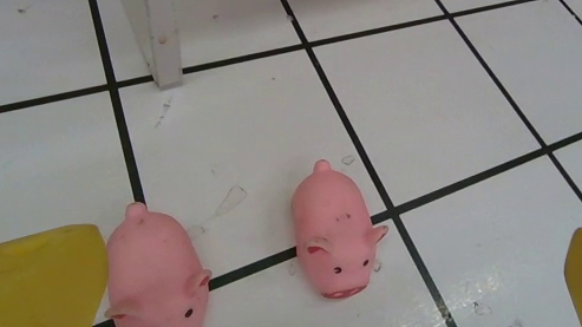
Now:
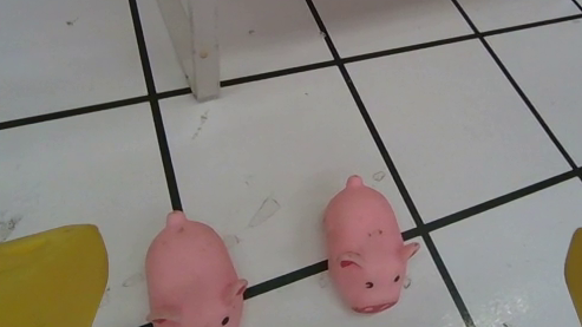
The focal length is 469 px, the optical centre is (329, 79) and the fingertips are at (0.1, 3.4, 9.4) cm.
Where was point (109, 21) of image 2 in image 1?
[64, 8]
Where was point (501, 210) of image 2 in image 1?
[471, 190]
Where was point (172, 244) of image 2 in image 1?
[132, 237]
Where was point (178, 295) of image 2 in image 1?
[138, 289]
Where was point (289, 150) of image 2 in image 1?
[256, 136]
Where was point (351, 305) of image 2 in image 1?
[320, 291]
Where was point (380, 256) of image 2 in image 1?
[348, 241]
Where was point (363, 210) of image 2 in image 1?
[330, 195]
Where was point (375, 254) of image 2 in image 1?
[343, 239]
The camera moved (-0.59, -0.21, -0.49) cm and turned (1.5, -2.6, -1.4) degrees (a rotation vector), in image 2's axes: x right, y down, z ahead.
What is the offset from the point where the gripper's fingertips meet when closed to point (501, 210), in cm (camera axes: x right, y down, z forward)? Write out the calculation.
Same point in image 1: (471, 190)
Lens distortion: small
Without the rotation = (471, 190) rotated by (-1.5, 2.6, 1.4) degrees = (493, 209)
Parallax in x = 493 - 501 = -8 px, too small to triangulate
Depth: about 22.5 cm
Right of the camera = (x - centre x) * depth / focal length = (501 - 329) * 22.5 / 469 = 8.3 cm
Down from the camera = (y - centre y) * depth / focal length = (210 - 79) * 22.5 / 469 = 6.3 cm
Offset = (right, down, depth) - fingertips = (8.3, 6.3, 22.5) - (0.1, 3.4, 9.4) = (8.2, 2.9, 13.1) cm
Between the fingers? no
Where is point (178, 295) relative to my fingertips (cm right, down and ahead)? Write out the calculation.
Same point in image 1: (138, 289)
Lens distortion: small
Without the rotation = (138, 289) rotated by (-1.5, 2.6, 1.4) degrees = (155, 296)
Parallax in x = 155 - 178 = -23 px
Pixels from centre = 155 - 329 = -174 px
Depth = (focal length * move right - pixels from centre * move ahead) / parallax = (469 * (-0.59) - (-174) * (-0.49)) / (-23) = (-276.71 - 85.26) / (-23) = -361.97 / (-23) = 15.7 cm
Right of the camera = (x - centre x) * depth / focal length = (178 - 329) * 15.7 / 469 = -5.1 cm
Down from the camera = (y - centre y) * depth / focal length = (295 - 79) * 15.7 / 469 = 7.2 cm
Offset = (right, down, depth) - fingertips = (-5.1, 7.2, 15.7) - (0.1, 3.4, 9.4) = (-5.2, 3.8, 6.3) cm
Between the fingers? no
